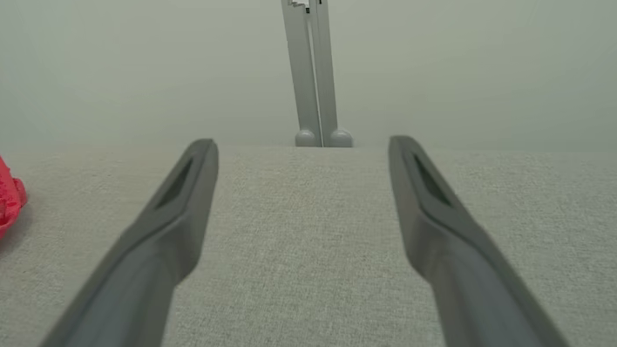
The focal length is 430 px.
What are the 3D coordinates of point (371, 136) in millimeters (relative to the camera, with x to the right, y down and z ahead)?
(114, -67, 771)

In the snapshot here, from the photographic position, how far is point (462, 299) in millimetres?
73

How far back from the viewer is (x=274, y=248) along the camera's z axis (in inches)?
12.83

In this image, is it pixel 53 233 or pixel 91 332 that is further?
pixel 53 233

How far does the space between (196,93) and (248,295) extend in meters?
0.604

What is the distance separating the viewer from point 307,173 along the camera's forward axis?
422 millimetres

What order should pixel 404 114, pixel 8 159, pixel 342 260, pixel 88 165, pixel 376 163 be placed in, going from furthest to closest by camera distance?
pixel 404 114 → pixel 8 159 → pixel 88 165 → pixel 376 163 → pixel 342 260

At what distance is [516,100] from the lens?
67.5 cm

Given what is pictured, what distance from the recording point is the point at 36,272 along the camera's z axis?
333 mm

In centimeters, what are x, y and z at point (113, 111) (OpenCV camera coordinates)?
(-41.6, -13.2, 89.1)

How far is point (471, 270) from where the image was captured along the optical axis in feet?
0.248

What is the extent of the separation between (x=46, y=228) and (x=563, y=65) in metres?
0.693

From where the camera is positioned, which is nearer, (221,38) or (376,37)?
(376,37)

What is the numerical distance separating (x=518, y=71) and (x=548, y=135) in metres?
0.118

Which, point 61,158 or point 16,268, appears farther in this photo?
point 61,158

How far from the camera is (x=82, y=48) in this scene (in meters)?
0.830

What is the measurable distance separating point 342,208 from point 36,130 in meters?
0.928

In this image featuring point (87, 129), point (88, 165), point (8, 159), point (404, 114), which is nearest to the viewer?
point (88, 165)

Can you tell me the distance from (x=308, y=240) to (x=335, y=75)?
45.6 cm

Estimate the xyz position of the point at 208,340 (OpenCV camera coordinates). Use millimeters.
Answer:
(-59, 98, 266)

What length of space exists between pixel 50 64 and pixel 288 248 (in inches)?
32.12

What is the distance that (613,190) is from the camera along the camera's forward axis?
0.356m

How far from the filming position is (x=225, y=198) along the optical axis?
39.4cm
